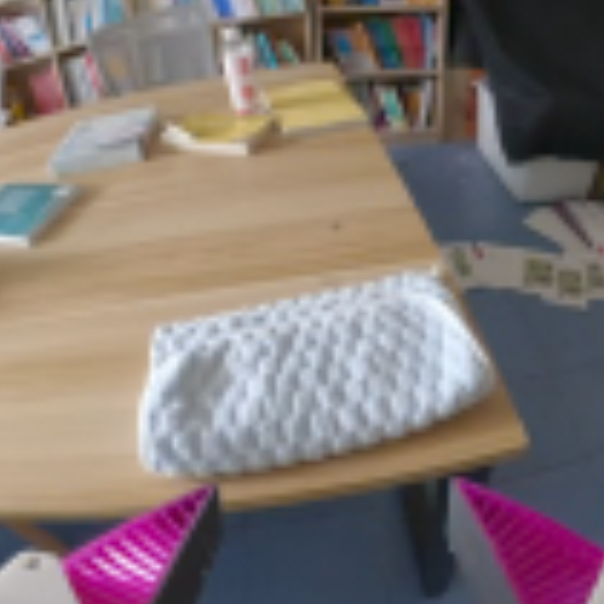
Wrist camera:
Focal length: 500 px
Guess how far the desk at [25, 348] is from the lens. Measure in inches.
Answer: 24.0 inches
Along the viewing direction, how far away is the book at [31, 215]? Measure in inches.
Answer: 32.7 inches
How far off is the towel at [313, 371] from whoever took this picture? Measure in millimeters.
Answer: 494 millimeters
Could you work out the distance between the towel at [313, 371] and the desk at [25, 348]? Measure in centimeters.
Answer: 40.5 centimeters
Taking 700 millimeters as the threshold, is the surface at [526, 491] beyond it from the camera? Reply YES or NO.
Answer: YES
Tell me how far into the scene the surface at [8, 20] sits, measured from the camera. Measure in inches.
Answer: 72.9 inches
